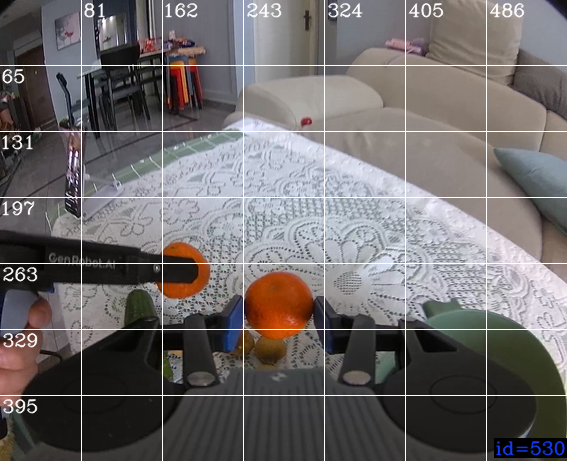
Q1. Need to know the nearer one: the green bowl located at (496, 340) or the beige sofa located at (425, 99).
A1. green bowl

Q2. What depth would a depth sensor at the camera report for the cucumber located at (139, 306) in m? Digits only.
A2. 0.225

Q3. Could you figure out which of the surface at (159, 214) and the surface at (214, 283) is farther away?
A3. surface at (159, 214)

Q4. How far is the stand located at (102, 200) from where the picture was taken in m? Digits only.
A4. 0.416

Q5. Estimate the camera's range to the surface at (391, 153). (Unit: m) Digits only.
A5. 0.567

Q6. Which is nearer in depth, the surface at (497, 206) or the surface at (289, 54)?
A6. surface at (497, 206)

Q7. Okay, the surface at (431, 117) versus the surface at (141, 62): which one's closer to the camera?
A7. surface at (431, 117)

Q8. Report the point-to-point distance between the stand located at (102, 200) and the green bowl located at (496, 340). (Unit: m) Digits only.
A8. 0.598

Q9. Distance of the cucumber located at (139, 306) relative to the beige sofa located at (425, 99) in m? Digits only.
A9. 1.224

